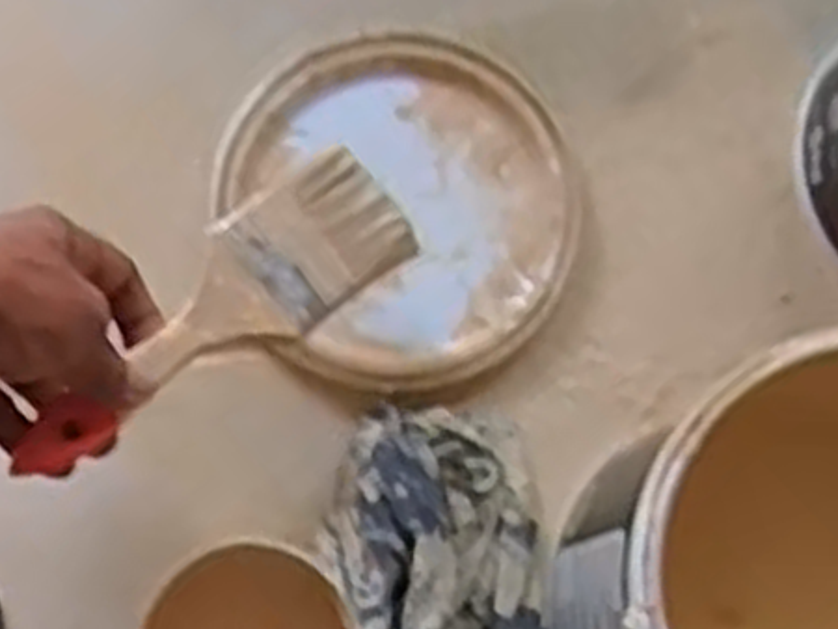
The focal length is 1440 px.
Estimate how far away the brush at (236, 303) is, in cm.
62.2
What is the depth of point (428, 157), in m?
0.696
